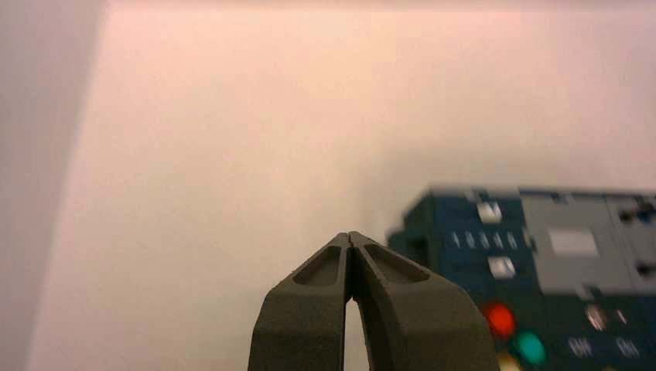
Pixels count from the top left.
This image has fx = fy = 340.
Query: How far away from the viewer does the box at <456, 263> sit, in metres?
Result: 0.326 metres
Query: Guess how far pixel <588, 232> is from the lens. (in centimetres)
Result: 35.0 centimetres
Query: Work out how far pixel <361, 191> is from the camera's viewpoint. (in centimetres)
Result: 43.4 centimetres
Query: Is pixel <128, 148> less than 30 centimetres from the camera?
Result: no
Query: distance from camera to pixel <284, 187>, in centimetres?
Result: 42.8 centimetres
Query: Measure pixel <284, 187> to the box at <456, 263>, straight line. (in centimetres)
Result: 22.0 centimetres
